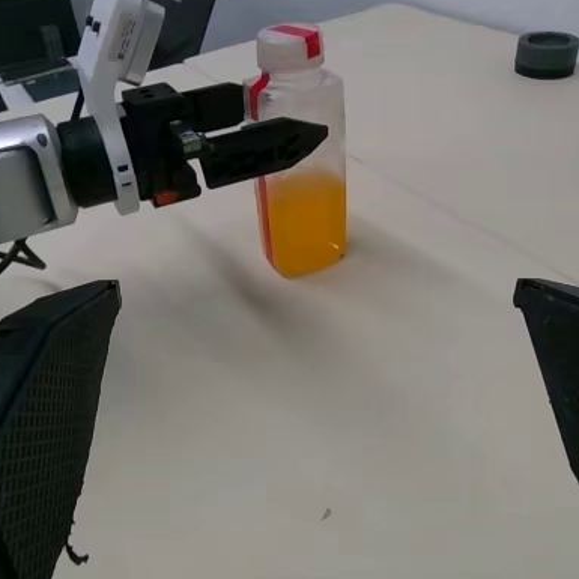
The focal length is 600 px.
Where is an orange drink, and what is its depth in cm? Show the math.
Position in the image: (304, 220)
Endpoints: (290, 24), (304, 276)
Size in pixels = √((304 - 290)² + (276 - 24)²) = 252 px
True size ≈ 16.2 cm
Depth = focal length × true size / size in pixels = 600 × 16.2 / 252 = 38.6 cm
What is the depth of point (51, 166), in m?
0.294
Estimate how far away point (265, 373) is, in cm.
33.5
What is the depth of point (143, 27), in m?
0.267
